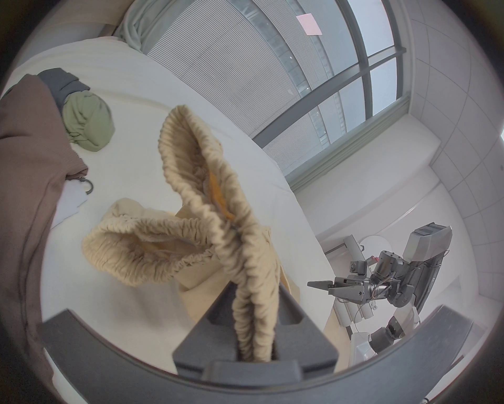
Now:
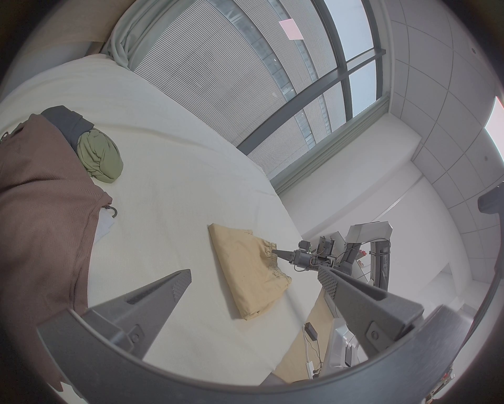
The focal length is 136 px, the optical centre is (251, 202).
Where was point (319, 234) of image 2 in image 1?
[331, 237]
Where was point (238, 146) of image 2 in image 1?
[250, 142]
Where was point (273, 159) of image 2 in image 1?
[287, 158]
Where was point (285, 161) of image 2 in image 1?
[299, 160]
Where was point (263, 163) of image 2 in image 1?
[276, 161]
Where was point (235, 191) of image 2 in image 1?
[248, 184]
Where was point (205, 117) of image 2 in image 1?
[217, 110]
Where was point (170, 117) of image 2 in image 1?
[179, 102]
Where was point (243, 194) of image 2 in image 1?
[257, 189]
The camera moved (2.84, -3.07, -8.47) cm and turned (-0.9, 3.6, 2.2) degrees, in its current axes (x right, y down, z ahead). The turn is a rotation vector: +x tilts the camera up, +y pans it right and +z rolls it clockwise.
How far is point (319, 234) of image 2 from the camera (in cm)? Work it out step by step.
Match in image 1: (331, 237)
Lens distortion: too large to triangulate
Depth by eye ≈ 239.1 cm
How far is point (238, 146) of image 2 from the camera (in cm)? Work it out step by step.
Match in image 1: (250, 142)
Lens distortion: small
Without the rotation = (250, 142) rotated by (0.9, -3.6, -2.2) degrees = (239, 139)
Parallax in y = 139 - 146 = -7 px, too small to triangulate
Depth by eye ≈ 152.5 cm
